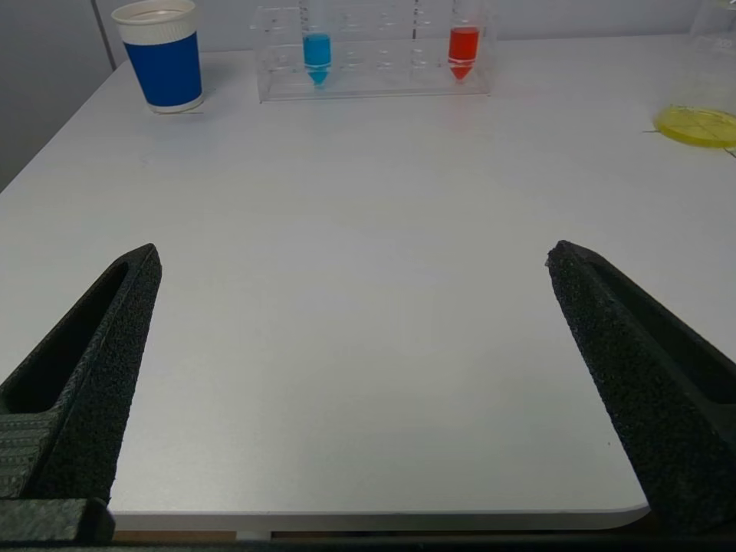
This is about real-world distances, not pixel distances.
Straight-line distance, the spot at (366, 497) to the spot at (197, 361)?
About 11.5 cm
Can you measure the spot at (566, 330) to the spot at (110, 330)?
About 25.1 cm
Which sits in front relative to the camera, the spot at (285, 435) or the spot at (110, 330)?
The spot at (110, 330)
